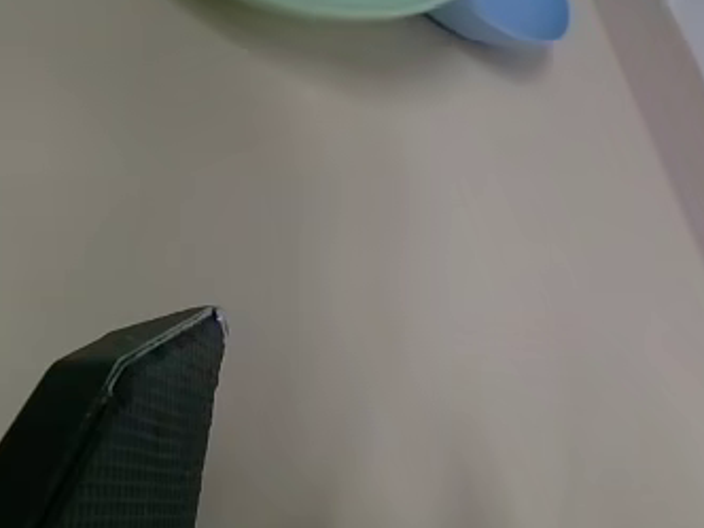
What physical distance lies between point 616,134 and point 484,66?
12.9 centimetres

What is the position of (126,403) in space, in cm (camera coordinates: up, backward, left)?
(-1.2, -7.4, 1.9)

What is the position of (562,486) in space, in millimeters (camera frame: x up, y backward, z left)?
(-73, -268, -69)

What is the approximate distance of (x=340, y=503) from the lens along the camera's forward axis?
20.7 cm

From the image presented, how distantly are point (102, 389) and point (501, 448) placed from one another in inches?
7.93

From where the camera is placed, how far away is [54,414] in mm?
72

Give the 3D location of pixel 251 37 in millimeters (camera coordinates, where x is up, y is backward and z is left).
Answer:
(71, -268, 31)

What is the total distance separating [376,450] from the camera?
224 mm

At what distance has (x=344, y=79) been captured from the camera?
292 mm

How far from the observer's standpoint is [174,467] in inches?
3.39

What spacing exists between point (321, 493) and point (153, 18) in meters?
0.140

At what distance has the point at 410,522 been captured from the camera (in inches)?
8.61

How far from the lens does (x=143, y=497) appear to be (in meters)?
0.078

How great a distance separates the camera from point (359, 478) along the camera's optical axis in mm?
215

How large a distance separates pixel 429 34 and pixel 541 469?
0.605 ft

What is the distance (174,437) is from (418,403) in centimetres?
16.4

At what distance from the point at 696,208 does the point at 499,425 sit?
0.992ft

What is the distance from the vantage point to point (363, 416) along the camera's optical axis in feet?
0.745
